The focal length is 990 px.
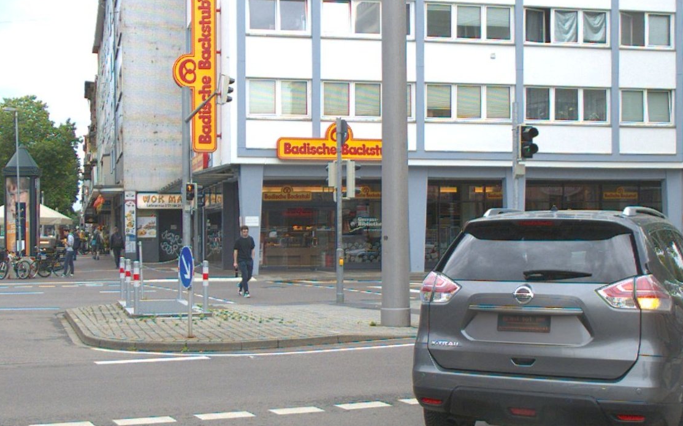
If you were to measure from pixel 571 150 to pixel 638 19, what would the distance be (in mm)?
7714

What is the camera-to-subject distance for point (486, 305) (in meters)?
6.41

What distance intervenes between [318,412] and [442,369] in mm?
2452

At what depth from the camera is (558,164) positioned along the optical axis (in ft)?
124

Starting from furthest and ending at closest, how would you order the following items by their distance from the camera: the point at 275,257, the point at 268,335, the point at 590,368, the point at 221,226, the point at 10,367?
the point at 275,257, the point at 221,226, the point at 268,335, the point at 10,367, the point at 590,368

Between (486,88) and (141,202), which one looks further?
(141,202)

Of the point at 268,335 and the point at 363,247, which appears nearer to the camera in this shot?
the point at 268,335

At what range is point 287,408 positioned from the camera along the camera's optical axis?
8.78m

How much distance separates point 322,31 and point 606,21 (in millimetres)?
11085

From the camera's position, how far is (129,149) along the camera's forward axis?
47.6 meters

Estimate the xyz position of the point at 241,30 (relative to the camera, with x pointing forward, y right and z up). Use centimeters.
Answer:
(3463, -351, 609)

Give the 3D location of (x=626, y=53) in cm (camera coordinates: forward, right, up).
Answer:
(3852, 1082, 576)

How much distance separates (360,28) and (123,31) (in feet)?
53.5

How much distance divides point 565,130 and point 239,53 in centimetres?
1262

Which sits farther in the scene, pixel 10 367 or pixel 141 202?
pixel 141 202

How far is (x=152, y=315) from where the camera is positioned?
58.5 ft

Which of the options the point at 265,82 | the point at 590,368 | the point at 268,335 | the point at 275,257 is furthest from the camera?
the point at 275,257

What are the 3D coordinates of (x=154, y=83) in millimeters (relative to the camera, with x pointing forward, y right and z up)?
(48010, -9140, 6035)

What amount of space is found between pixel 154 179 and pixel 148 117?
2888 mm

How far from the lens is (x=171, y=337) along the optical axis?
14.2m

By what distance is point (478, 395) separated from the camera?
20.6 ft

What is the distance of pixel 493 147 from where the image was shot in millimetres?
37063

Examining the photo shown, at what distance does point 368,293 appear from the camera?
2609cm
